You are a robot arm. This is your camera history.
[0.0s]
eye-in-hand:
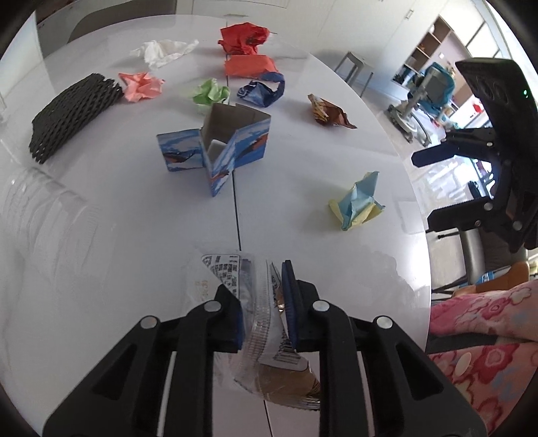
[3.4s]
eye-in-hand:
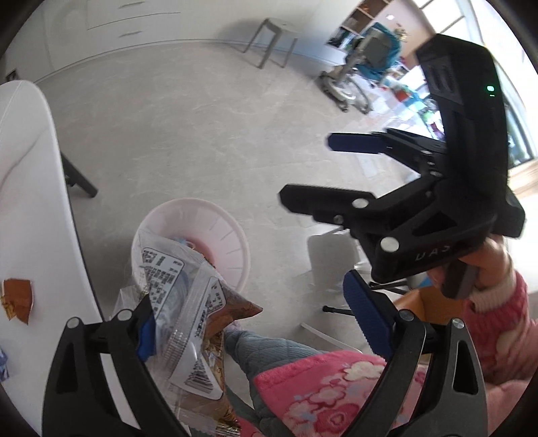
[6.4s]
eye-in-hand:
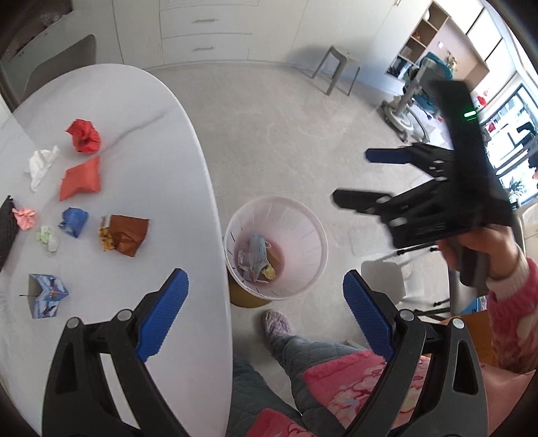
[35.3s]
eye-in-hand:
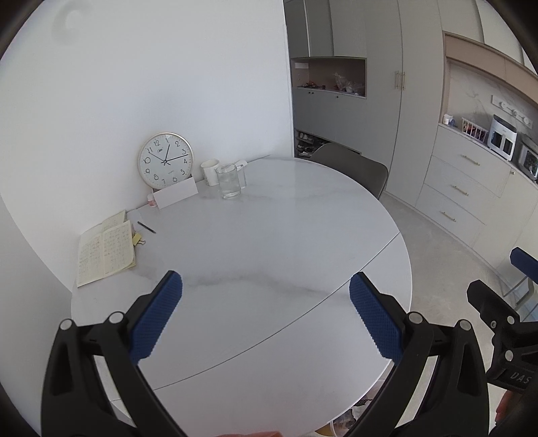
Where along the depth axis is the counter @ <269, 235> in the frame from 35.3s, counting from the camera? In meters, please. 0.638 m, roughly.
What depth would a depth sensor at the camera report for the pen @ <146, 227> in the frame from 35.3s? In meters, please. 0.724 m from the camera.
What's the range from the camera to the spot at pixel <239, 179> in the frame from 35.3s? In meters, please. It's 0.850 m away.
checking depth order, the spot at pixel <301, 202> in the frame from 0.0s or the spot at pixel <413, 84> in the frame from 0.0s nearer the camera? It looks like the spot at pixel <301, 202> in the frame from 0.0s is nearer.
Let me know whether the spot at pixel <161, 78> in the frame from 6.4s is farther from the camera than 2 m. nope
